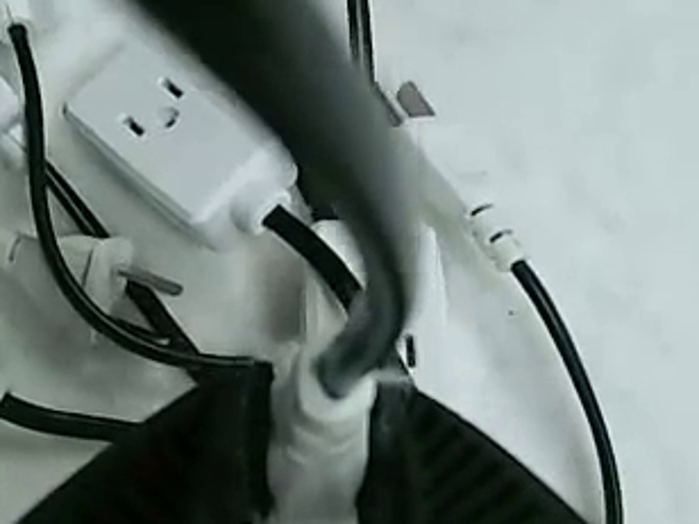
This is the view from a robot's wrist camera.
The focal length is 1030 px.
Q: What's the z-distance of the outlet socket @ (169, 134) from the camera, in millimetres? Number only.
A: 223
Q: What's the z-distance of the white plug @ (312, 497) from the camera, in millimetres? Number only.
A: 127
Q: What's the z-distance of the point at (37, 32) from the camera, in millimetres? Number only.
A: 258
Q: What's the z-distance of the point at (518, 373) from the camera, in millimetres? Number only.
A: 226
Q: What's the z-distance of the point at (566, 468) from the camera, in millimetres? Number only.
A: 219
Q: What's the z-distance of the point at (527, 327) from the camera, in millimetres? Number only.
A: 230
